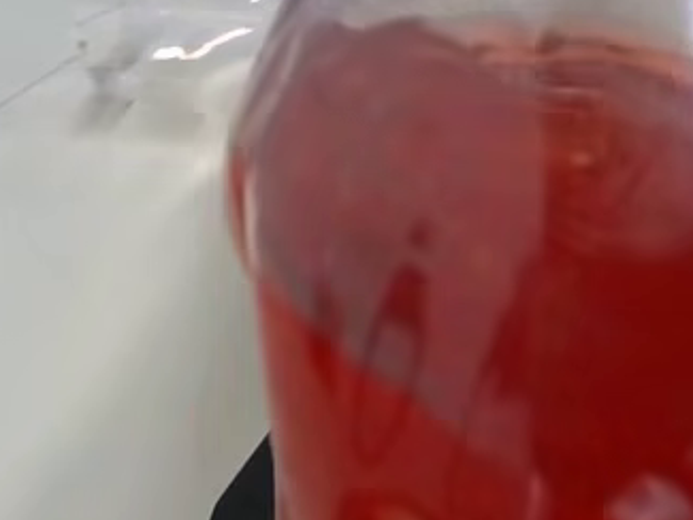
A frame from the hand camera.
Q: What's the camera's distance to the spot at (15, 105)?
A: It's roughly 32.1 cm from the lens.
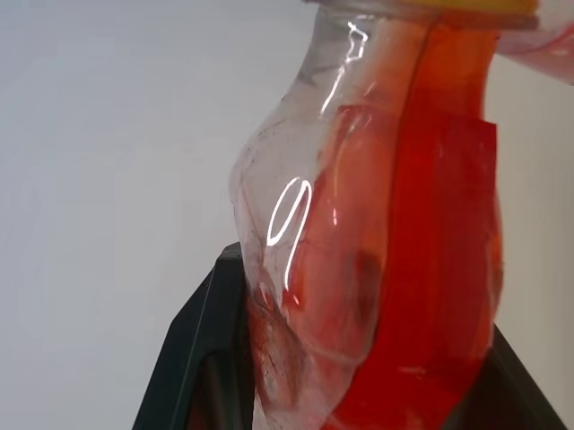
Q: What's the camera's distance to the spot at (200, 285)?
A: It's roughly 7.2 cm from the lens.
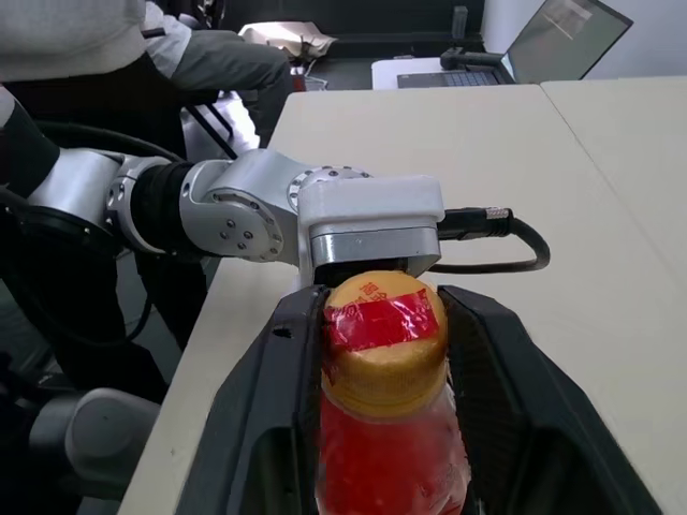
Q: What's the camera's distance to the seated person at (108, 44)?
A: It's roughly 56.6 cm from the lens.
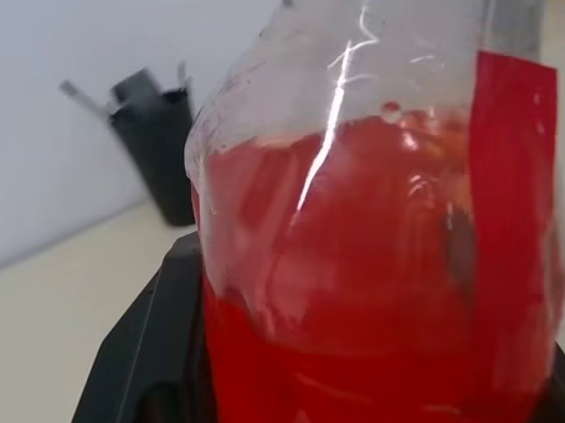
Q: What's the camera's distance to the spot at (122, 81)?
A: It's roughly 50.0 cm from the lens.
